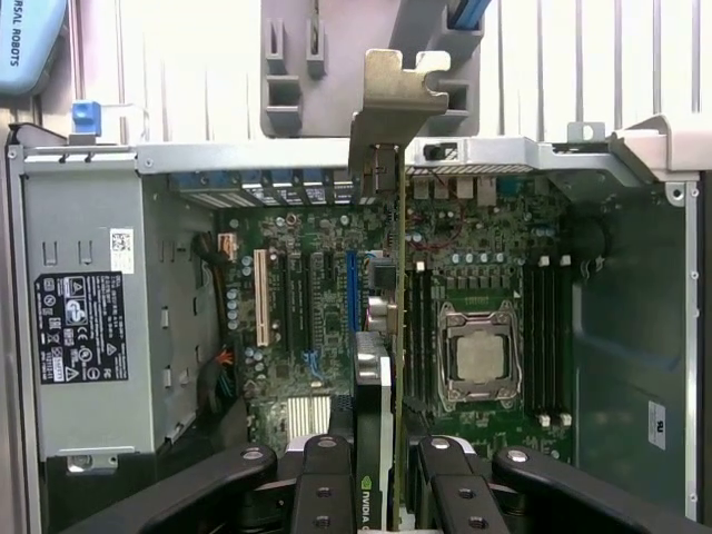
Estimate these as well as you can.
Question: Is the spot at (675, 83) further away from the camera than the spot at (302, 189)? (Y/N)
Answer: Y

Question: Between the spot at (525, 367) and the spot at (441, 27), how far is it?
Answer: 0.317 metres

Question: Which of the two, the spot at (369, 216) or the spot at (454, 512), is further from the camera?
Answer: The spot at (369, 216)

